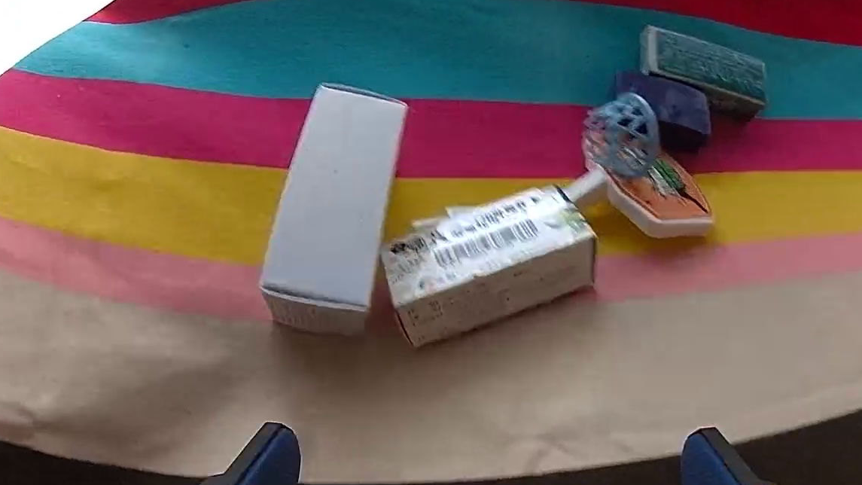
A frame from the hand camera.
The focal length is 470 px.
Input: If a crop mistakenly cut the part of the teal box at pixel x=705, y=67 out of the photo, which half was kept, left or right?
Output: left
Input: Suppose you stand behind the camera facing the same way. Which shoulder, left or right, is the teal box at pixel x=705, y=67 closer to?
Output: right
